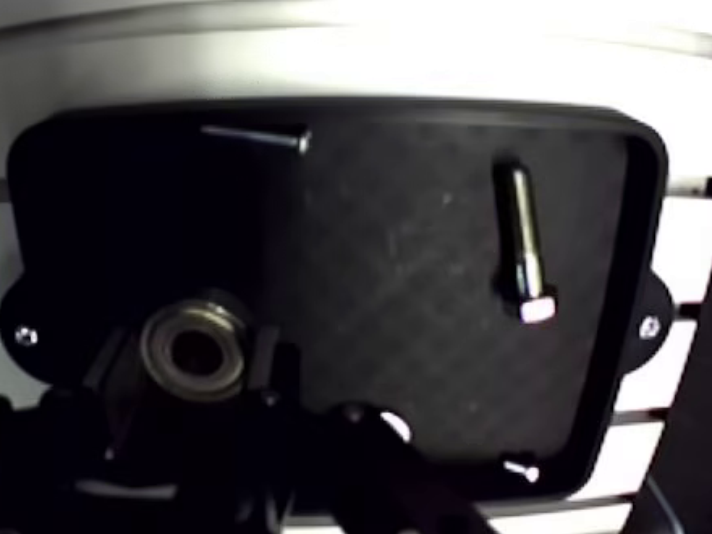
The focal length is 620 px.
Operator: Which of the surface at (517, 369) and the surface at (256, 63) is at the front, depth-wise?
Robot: the surface at (256, 63)
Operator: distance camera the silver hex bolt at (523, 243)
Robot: 7.3 inches
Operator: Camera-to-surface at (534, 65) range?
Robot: 7.0 inches
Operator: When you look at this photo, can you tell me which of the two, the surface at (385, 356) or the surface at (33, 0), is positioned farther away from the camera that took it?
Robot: the surface at (385, 356)
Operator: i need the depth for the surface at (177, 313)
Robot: 6.6 inches
